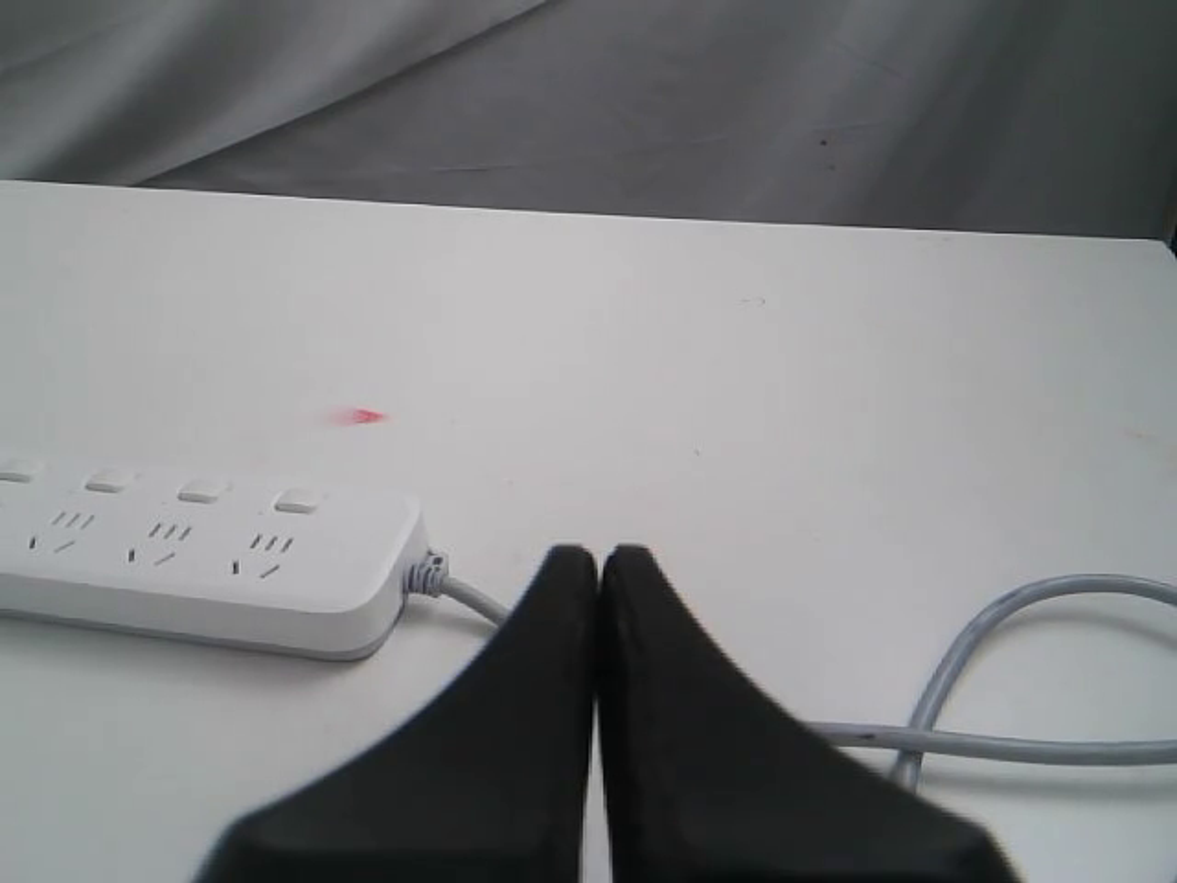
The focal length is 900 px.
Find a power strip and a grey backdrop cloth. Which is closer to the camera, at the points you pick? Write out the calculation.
Power strip: at (254, 561), depth ≈ 34.1 cm
Grey backdrop cloth: at (966, 114), depth ≈ 112.9 cm
Comparison: 34.1 < 112.9
Closer to the camera: power strip
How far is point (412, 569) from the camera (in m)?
0.351
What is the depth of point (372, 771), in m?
0.065
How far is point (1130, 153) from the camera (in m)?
1.115
